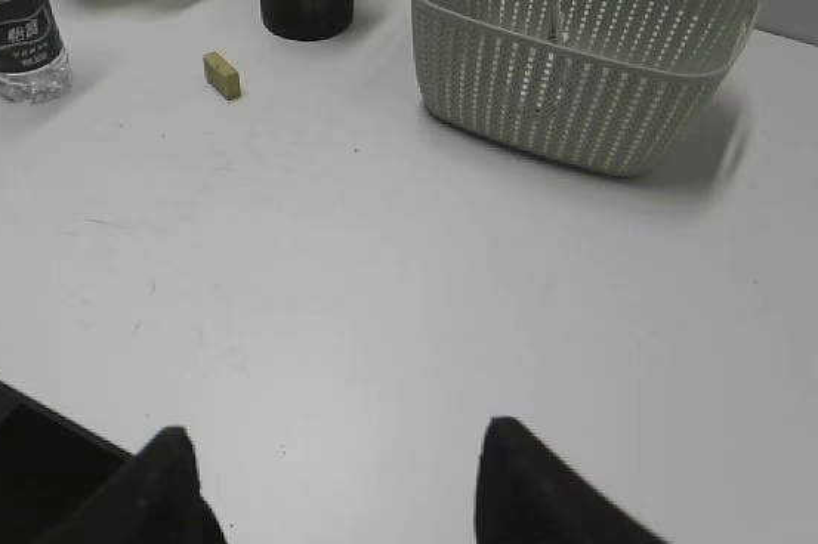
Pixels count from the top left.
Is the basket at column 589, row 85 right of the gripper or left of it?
Right.
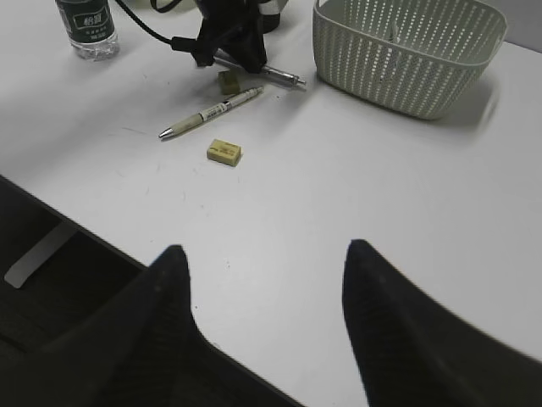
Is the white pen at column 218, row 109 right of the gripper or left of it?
Left.
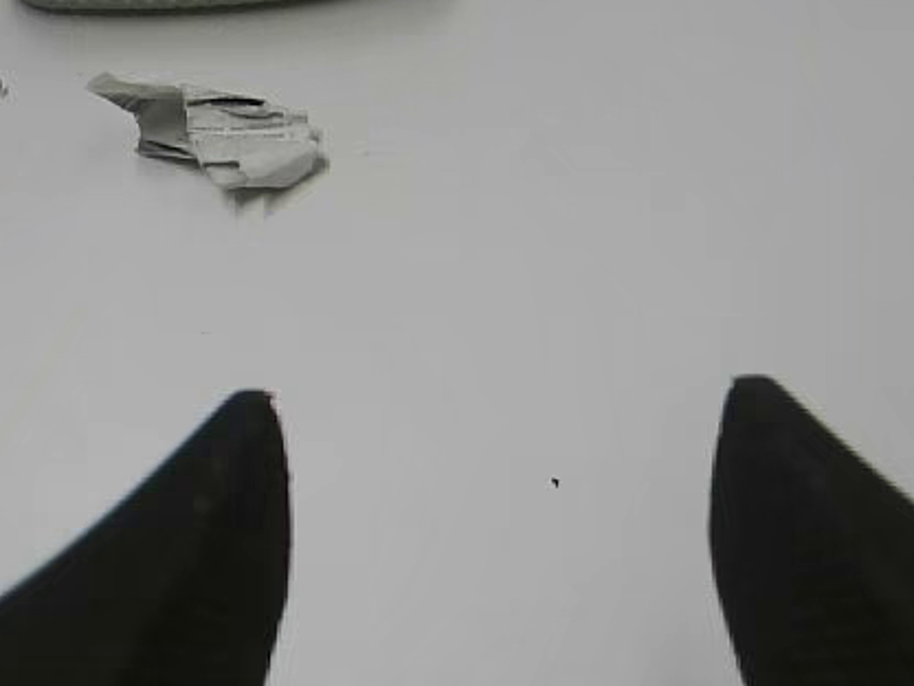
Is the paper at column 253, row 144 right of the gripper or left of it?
Left.
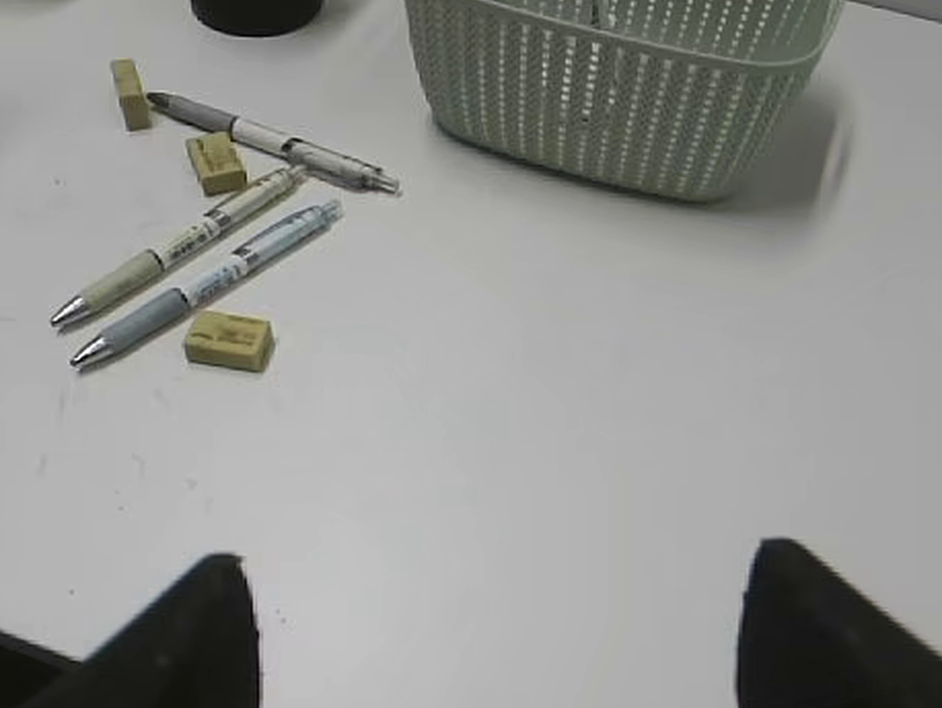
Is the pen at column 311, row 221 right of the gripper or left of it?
Left.
